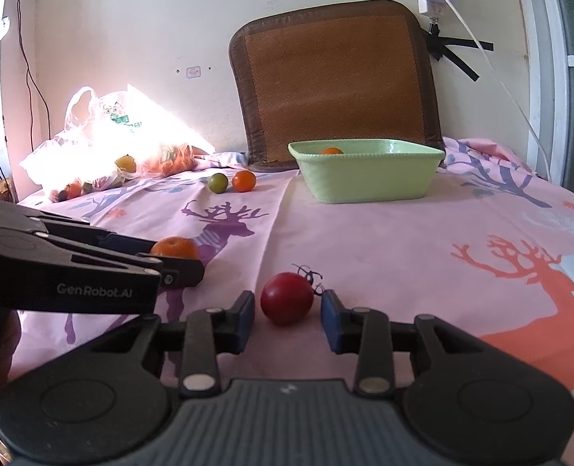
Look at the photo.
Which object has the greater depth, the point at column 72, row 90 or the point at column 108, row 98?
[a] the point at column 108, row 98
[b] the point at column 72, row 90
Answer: b
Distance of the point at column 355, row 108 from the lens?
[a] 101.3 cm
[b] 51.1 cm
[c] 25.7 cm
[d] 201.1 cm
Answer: b
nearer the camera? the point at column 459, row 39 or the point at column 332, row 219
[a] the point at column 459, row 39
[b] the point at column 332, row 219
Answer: b
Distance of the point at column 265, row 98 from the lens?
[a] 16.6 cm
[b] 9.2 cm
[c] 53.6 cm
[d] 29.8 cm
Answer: c
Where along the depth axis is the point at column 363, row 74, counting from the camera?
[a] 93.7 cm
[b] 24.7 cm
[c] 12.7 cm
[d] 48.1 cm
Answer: d
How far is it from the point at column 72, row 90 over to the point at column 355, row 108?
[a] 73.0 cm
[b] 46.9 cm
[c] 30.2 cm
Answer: a
